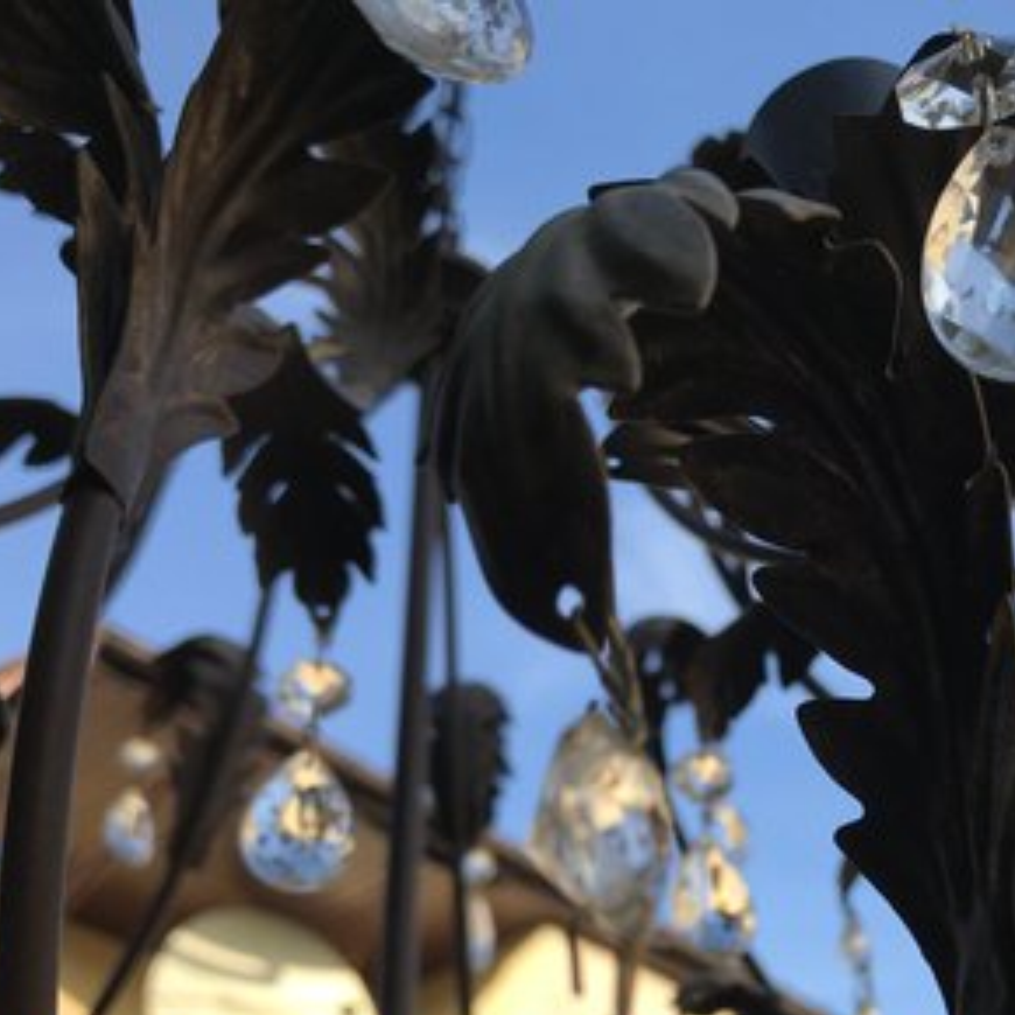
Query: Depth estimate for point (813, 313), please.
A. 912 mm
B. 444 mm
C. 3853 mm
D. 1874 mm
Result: B.
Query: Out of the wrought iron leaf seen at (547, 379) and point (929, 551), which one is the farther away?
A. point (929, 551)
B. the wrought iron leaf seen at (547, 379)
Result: A.
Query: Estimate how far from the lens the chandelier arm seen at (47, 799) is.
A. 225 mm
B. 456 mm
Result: B.
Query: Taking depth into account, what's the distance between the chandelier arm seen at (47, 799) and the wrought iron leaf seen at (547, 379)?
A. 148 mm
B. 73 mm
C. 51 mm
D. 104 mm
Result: A.
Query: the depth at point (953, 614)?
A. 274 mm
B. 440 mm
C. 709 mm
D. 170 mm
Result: B.
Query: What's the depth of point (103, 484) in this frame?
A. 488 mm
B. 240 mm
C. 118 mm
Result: A.
